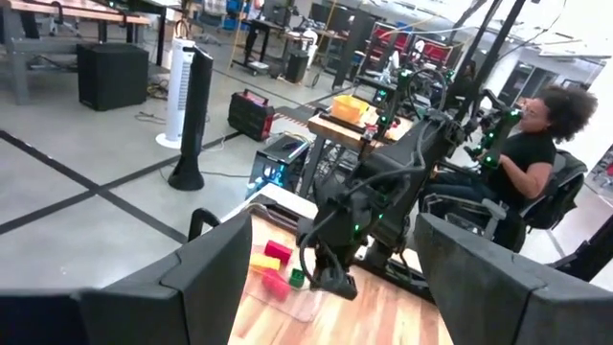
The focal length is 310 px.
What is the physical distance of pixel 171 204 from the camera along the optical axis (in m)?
2.10

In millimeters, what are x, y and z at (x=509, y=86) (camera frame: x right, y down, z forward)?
(2953, -1302, 4527)

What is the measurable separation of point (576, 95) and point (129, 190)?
275.4 centimetres

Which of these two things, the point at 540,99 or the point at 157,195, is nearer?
the point at 540,99

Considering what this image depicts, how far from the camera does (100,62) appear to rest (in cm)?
271.7

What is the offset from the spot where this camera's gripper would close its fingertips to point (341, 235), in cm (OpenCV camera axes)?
(3.8, 6.8, 34.4)

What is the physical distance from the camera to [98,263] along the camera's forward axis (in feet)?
5.11

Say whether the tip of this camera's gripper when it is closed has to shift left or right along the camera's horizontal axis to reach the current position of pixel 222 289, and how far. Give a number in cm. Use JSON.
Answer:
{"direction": "left", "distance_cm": 3.2}

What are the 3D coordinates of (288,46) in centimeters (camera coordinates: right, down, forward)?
(-33.1, -216.5, 521.1)

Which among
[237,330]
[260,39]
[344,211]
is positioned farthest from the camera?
[260,39]

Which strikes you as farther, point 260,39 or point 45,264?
point 260,39

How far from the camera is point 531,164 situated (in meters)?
1.74

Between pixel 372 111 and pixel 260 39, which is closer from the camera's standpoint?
pixel 372 111

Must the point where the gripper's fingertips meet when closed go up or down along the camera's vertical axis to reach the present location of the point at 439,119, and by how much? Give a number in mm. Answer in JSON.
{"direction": "up", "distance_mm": 119}

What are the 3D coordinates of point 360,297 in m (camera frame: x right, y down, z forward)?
(0.119, 0.280, 0.708)

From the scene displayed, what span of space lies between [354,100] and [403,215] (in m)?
1.45

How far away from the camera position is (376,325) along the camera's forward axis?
65.4 cm

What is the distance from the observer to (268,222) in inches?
33.50

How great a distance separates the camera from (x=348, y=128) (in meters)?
1.87

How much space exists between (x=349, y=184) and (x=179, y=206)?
1.89 meters

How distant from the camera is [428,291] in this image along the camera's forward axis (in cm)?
75.4

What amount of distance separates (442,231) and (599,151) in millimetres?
5600

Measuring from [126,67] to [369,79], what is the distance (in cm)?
235.1

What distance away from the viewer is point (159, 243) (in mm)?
1777

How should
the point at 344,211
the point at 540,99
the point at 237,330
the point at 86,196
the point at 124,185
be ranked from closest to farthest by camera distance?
the point at 344,211, the point at 237,330, the point at 540,99, the point at 86,196, the point at 124,185

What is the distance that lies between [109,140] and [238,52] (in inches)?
129.11

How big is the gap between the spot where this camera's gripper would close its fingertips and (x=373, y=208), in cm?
36.3
